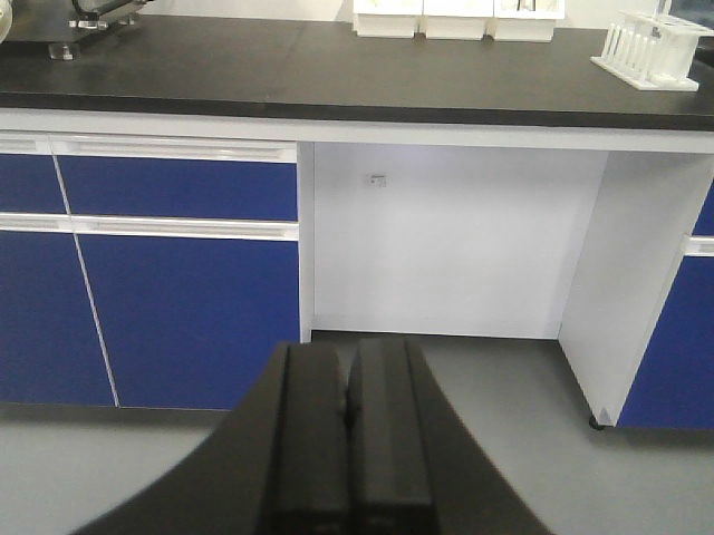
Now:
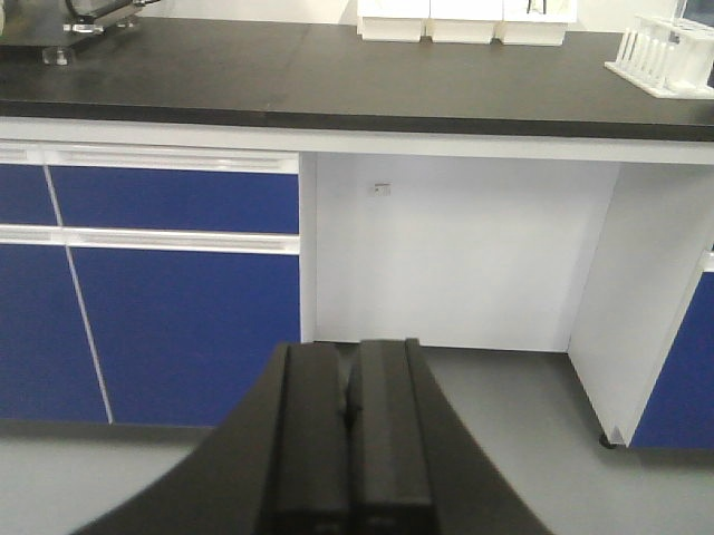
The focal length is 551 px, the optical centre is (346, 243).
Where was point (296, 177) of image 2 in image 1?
[294, 166]
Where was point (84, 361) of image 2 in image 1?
[90, 346]
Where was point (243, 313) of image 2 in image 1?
[244, 299]
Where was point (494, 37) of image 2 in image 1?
[486, 33]
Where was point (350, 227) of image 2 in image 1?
[347, 218]
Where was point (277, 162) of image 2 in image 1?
[276, 151]
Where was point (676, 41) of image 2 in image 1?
[658, 36]
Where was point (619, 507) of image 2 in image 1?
[606, 485]
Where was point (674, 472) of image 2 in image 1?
[660, 451]
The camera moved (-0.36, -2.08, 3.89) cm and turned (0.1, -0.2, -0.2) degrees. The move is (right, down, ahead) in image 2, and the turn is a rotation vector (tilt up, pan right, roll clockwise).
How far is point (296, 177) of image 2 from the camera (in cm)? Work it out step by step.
Same point in image 1: (294, 166)
Lens distortion: small
Corrected for the turn = (294, 166) rotated by (-0.1, 0.2, 0.2) degrees = (296, 167)
Disparity in y = 167 - 177 = -10 px
Pixels from centre = 167 - 243 = -76 px
Depth = (focal length * move down - pixels from centre * move ahead) / disparity = (551 * (-2.08) - (-76) * 3.89) / (-10) = (-1146.08 - (-295.64)) / (-10) = -850.44 / (-10) = 85.0 cm
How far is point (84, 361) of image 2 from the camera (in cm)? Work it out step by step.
Same point in image 1: (90, 346)
Lens distortion: small
Corrected for the turn = (90, 346) rotated by (-0.1, 0.2, 0.2) degrees = (92, 346)
Disparity in y = 346 - 361 = -15 px
Pixels from centre = 346 - 243 = 103 px
Depth = (focal length * move down - pixels from centre * move ahead) / disparity = (551 * (-2.08) - 103 * 3.89) / (-15) = (-1146.08 - 400.67) / (-15) = -1546.75 / (-15) = 103.1 cm
